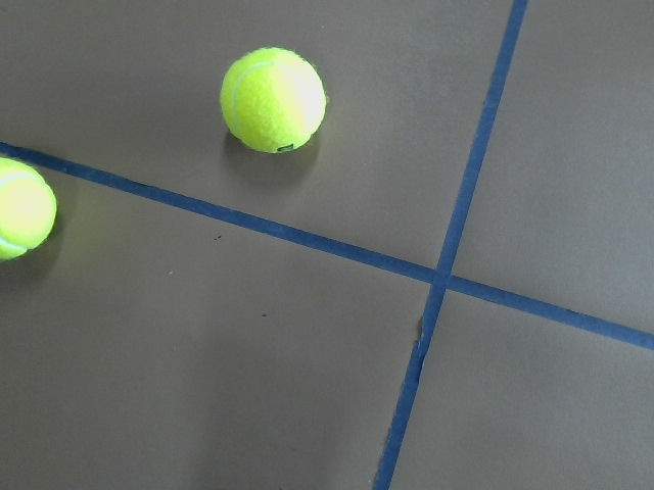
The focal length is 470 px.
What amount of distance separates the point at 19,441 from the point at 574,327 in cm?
39.1

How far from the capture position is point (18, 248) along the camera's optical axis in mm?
310

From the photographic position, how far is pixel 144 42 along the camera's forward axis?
36.3 centimetres

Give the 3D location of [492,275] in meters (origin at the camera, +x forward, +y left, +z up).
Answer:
(0.323, -0.112, -0.022)

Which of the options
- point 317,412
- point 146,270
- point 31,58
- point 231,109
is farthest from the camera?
point 31,58

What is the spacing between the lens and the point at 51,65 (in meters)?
0.37

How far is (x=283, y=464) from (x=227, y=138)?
9.16 inches

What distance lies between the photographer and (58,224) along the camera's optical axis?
13.75 inches

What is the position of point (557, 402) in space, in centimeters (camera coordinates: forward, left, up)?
(30.9, -15.0, -10.5)

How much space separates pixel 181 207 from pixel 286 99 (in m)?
0.12

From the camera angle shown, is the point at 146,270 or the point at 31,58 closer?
the point at 146,270

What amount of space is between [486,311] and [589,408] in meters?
0.09

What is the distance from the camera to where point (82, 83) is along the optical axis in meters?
0.36

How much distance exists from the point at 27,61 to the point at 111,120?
0.09 metres

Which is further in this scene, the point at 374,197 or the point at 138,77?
the point at 138,77

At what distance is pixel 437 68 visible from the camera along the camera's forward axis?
343 millimetres

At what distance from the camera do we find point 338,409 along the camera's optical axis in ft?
1.04

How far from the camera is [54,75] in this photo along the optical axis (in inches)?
14.38

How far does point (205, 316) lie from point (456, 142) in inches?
8.49

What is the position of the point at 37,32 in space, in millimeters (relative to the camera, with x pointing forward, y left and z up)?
(371, 230, 167)

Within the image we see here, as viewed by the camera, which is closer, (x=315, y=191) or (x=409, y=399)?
(x=409, y=399)

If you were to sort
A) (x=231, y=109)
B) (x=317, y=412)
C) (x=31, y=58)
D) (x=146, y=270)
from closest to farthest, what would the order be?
(x=231, y=109)
(x=317, y=412)
(x=146, y=270)
(x=31, y=58)

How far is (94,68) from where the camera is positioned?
0.36 meters
